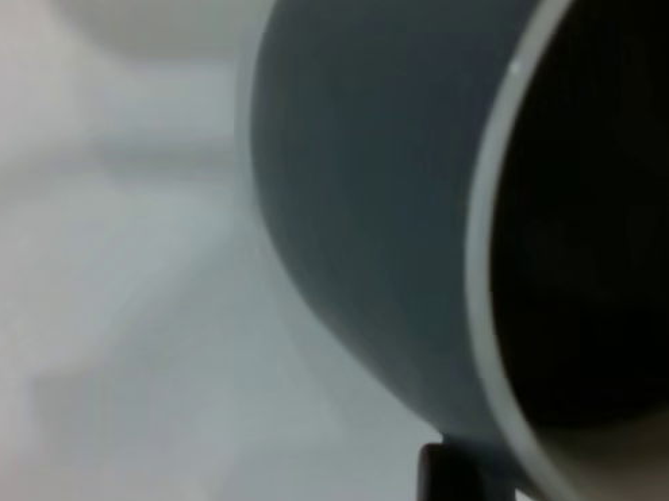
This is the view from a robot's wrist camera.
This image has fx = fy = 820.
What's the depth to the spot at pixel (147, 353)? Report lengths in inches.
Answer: 6.4 in
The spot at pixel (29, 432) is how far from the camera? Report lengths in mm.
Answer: 160 mm
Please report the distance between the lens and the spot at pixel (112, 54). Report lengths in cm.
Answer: 14.5 cm
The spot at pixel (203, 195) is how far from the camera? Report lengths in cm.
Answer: 15.7 cm
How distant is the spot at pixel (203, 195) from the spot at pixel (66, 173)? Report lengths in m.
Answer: 0.025 m
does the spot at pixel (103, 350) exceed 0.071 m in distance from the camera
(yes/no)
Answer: Yes
